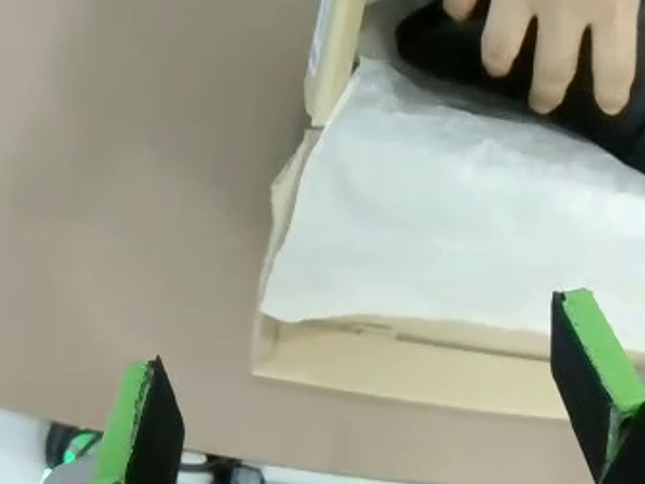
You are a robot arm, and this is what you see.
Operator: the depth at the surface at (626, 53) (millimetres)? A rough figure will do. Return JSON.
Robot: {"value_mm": 293}
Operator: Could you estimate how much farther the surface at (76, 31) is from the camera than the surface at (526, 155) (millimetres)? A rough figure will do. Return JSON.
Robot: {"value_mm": 69}
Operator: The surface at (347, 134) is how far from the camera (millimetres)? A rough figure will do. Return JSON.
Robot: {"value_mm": 314}
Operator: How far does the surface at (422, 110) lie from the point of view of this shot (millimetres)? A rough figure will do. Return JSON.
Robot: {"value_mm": 326}
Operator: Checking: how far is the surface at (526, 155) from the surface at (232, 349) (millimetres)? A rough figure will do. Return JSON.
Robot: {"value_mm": 259}
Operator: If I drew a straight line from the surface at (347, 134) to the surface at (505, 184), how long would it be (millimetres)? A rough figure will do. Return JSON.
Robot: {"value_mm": 81}
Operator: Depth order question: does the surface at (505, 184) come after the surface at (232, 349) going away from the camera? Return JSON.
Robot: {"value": false}
